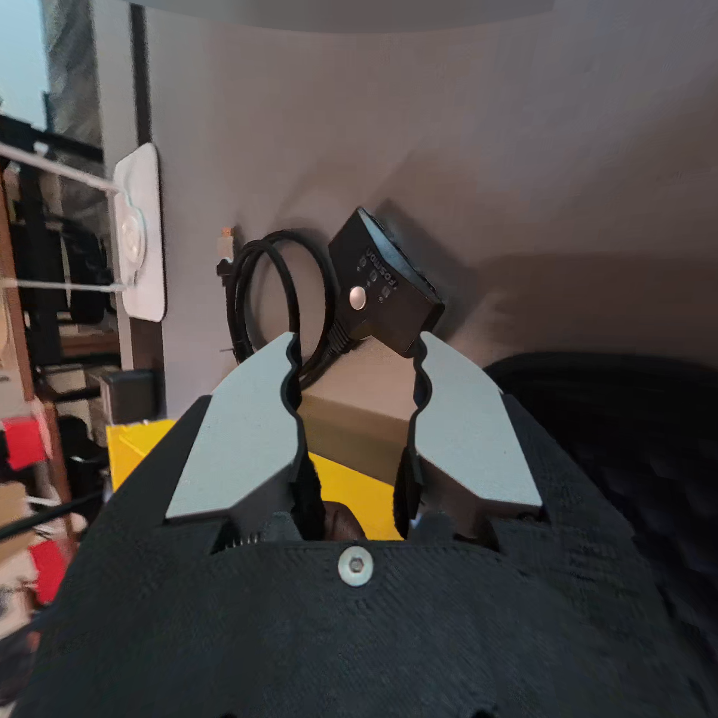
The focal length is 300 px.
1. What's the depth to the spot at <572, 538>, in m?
0.056m
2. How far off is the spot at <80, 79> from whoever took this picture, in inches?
99.7in
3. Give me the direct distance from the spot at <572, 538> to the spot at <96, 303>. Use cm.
209.2cm
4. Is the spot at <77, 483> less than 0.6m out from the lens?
no
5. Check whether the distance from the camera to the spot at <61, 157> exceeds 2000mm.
yes
